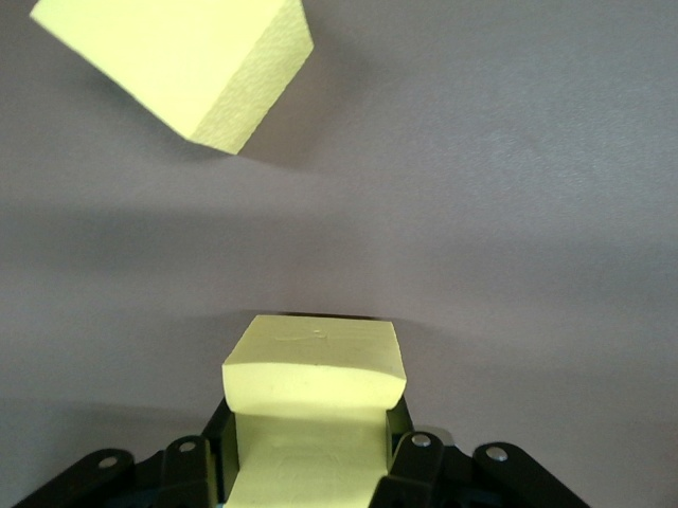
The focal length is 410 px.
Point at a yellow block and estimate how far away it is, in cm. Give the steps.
Position in the image: (311, 383)
Endpoints: (233, 411), (385, 411)
Size in pixels = 385 − 233 = 152 px
True size ≈ 5.0 cm
Depth = focal length × true size ÷ size in pixels = 410 × 5.0 ÷ 152 = 13.5 cm
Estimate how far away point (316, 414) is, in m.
0.133
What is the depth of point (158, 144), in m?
0.193
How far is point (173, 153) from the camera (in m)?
0.193
